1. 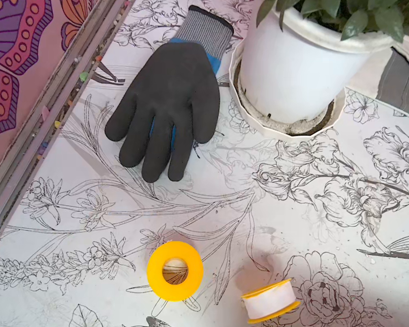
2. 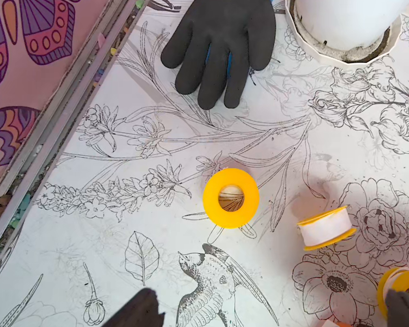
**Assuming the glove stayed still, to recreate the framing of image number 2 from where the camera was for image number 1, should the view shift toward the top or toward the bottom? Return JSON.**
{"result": "toward the bottom"}

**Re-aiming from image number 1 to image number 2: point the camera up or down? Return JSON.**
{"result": "down"}

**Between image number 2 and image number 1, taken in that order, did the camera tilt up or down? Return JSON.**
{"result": "up"}

